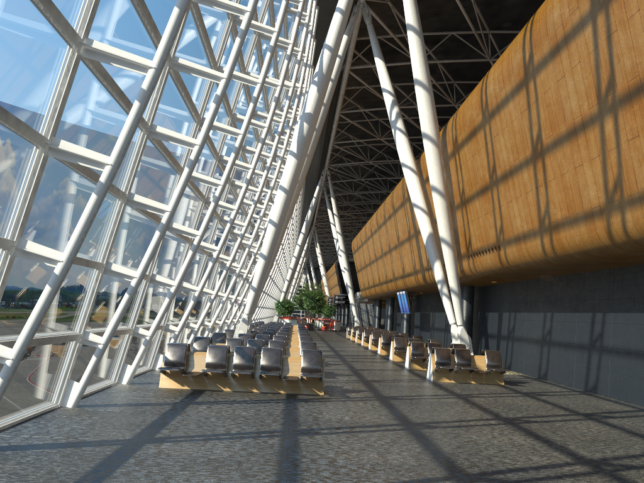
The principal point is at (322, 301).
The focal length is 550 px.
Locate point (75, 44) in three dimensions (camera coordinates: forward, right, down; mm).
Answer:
(5737, -2548, -2656)

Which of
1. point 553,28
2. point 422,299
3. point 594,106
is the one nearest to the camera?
point 594,106

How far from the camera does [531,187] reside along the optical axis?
12691mm

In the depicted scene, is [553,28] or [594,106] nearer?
[594,106]

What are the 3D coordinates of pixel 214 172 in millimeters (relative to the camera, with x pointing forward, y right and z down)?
(13979, -2703, -3270)

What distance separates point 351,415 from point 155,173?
5374 mm

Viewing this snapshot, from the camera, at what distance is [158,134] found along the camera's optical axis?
857cm

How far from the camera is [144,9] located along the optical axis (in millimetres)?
7095

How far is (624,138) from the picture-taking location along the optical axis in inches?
359

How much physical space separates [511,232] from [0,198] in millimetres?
11986

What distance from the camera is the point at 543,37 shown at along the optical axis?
1097cm

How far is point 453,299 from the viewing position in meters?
18.9

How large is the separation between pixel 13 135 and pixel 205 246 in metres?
8.56

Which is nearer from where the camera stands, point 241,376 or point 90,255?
point 90,255

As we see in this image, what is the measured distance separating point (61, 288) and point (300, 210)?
1785 inches

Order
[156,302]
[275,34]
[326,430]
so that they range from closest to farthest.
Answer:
[326,430]
[275,34]
[156,302]

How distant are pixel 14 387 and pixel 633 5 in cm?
1023

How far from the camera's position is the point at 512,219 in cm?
1409

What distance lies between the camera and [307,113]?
57.2 feet

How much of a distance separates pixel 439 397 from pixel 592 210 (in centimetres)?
470

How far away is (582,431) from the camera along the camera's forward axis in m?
8.62

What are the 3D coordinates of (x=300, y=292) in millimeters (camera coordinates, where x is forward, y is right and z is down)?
(52766, -2005, -911)
